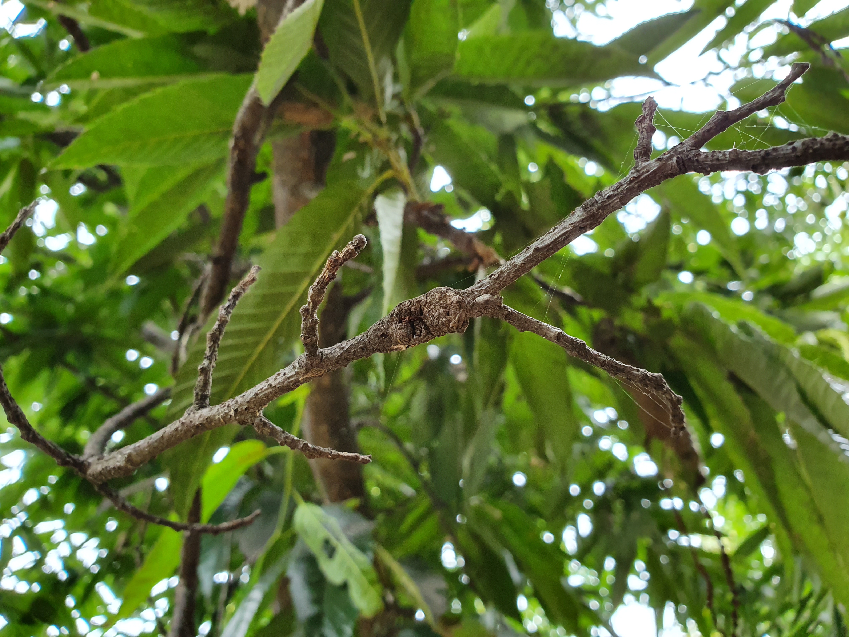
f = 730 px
How long is the serrated green leaf located at (262, 322) in actual size? Roughly is fine. Use a full sentence. The estimate for the length of the serrated green leaf located at (262, 322) is 0.17 metres.
Where along the depth axis is the small side branch located at (589, 356), counting from the camera? Roughly is fine. Use a full sentence. The photo places the small side branch located at (589, 356) at a depth of 0.19 metres.
Measure how far the serrated green leaf located at (262, 322) and the small side branch located at (589, 356) are from each other. Roughly is fine. Reply in plain English. Straight-line distance, the serrated green leaf located at (262, 322) to the small side branch located at (589, 356): 0.19 metres.
